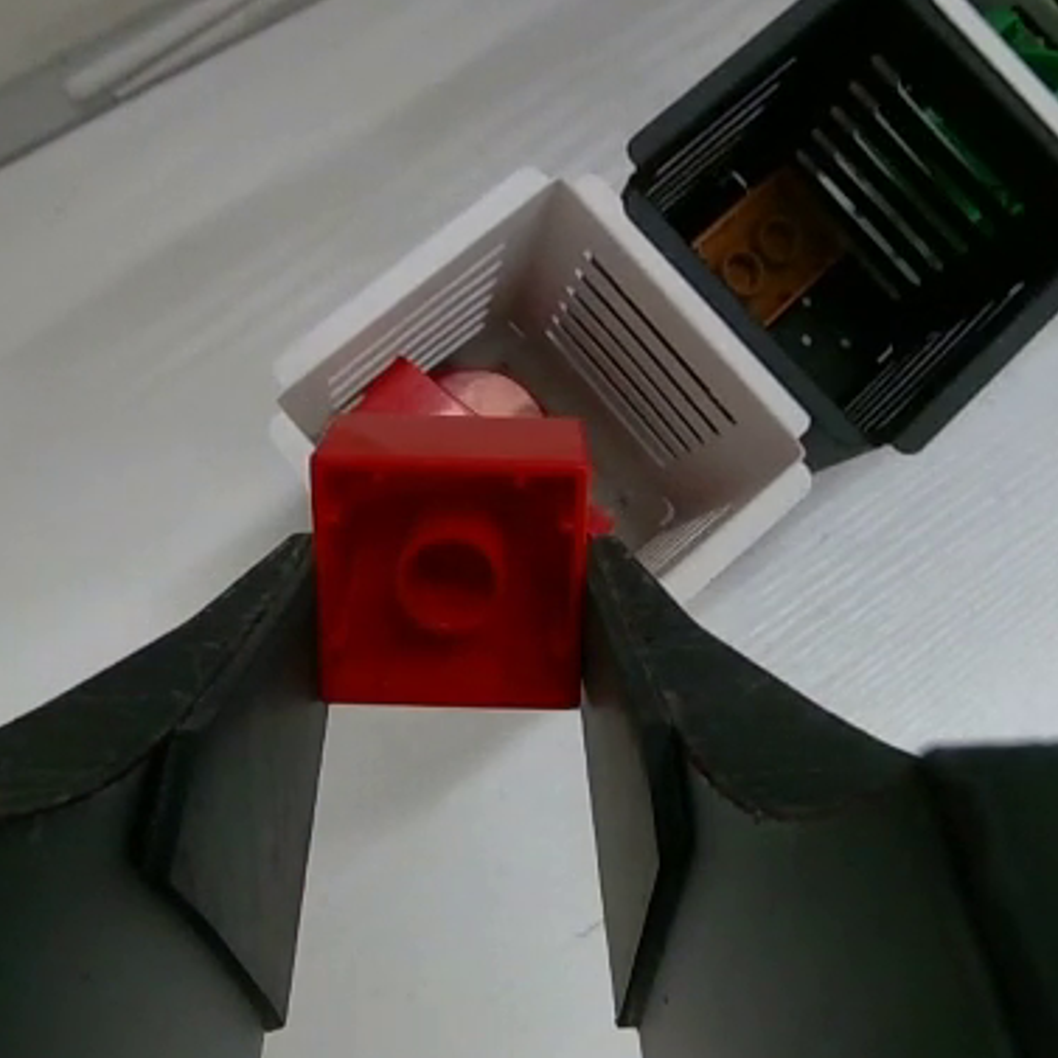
> Look at the held red brick @ (450, 576). Is the orange brick @ (773, 239) closer to the camera than that, or farther?
Farther
> Does the held red brick @ (450, 576) span less than 3 inches in width?
Yes
> Toward which side of the frame must the orange brick @ (773, 239) be moved to get to the held red brick @ (450, 576)? Say left or right.
Left
> From the orange brick @ (773, 239), is the held red brick @ (450, 576) down or up in the frame?
Down
